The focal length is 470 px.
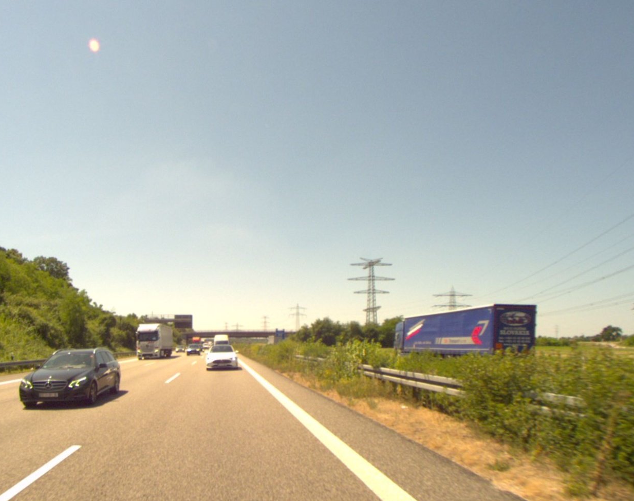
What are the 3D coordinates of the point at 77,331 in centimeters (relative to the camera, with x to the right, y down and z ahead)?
(-2890, 927, 5140)

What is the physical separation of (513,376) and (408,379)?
3.26 meters

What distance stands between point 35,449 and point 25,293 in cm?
6336

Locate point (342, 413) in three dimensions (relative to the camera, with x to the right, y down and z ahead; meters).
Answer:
(0.54, 3.64, 10.33)

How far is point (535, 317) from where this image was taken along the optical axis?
1120 inches

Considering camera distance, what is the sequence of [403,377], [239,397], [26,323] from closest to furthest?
[403,377]
[239,397]
[26,323]

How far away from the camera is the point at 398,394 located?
37.3 ft

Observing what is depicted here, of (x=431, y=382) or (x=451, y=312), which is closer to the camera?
(x=431, y=382)

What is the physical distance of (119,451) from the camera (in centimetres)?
634

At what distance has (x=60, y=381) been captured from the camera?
10.3 m

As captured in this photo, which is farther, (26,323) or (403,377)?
(26,323)

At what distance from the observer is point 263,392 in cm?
1455

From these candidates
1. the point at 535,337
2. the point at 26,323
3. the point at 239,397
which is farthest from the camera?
the point at 26,323

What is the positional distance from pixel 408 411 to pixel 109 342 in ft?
221

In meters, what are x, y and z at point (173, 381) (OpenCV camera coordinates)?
(-6.24, 5.59, 18.97)

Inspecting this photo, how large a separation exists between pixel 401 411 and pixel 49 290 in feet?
240

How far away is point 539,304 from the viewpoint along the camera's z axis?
28578mm

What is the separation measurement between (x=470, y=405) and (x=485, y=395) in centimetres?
58

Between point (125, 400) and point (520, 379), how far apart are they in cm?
1044

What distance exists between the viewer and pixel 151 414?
9870mm

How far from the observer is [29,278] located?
61.7 meters

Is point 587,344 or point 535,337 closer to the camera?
point 587,344

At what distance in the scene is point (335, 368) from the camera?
16846mm
